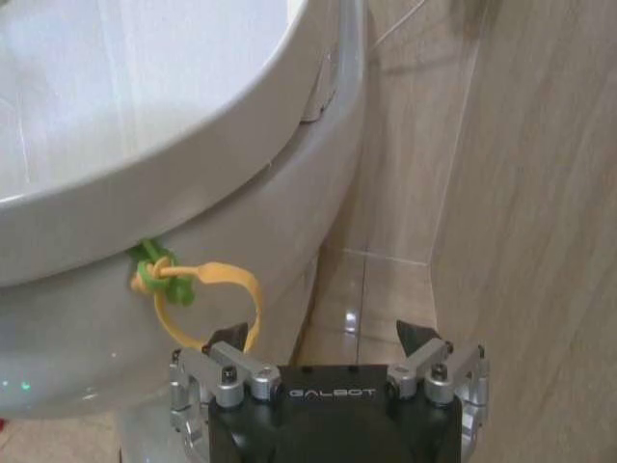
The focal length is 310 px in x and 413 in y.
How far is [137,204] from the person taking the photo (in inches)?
8.30

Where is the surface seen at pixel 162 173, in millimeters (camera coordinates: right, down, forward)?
(-104, -33, 216)

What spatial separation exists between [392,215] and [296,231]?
1.825 ft

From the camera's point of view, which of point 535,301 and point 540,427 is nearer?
point 540,427

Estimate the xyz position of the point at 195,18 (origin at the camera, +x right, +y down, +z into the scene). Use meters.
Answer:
(-0.114, -0.161, 0.305)

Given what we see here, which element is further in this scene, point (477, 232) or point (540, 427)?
point (477, 232)

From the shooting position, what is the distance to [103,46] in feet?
0.95

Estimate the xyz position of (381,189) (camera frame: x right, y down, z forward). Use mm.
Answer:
(195, -99, 868)

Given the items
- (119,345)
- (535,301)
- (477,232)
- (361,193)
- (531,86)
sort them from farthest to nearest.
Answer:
(361,193) → (477,232) → (531,86) → (535,301) → (119,345)

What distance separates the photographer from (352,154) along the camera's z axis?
1.918 feet

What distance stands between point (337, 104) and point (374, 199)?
1.300 ft

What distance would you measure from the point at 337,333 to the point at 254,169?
52.2cm

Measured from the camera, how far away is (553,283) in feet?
1.10

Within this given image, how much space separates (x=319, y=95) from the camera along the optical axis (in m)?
0.44

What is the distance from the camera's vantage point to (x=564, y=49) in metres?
0.37

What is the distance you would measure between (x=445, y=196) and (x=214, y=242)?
713mm

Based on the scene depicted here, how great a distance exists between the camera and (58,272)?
0.20 metres

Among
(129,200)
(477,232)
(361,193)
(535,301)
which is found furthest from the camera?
(361,193)

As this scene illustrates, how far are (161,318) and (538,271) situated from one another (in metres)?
0.41

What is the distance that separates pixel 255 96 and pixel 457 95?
637 millimetres

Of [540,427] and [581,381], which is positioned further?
[540,427]

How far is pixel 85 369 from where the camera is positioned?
232mm

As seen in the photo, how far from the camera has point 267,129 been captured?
29.6 cm
